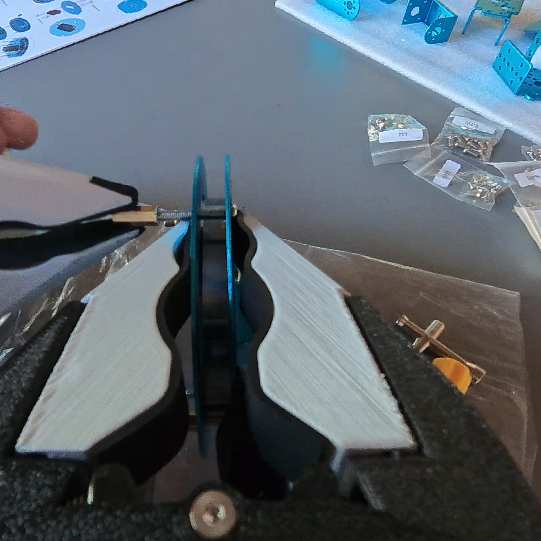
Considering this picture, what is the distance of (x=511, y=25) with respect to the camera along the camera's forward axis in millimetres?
417

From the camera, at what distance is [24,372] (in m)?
0.070

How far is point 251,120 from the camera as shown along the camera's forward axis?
33.1cm

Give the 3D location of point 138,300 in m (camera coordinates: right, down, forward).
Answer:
(-0.032, 0.007, 0.091)

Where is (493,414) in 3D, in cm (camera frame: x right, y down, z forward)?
(10.5, 7.0, 21.1)

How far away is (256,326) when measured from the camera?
0.105 metres

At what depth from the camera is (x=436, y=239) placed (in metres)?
0.270

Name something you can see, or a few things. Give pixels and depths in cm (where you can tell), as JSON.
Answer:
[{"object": "grey table", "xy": [206, 106], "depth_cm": 34.1}, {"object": "clear plastic bag", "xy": [410, 295]}, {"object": "standoff", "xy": [142, 214], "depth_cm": 12.7}, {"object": "blue round two-disc assembly", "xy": [212, 279], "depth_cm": 11.7}]

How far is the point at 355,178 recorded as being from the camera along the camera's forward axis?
0.978 ft

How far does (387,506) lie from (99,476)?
0.042 meters

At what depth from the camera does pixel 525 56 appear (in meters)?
0.341

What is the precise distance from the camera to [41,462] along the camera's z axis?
5.8cm
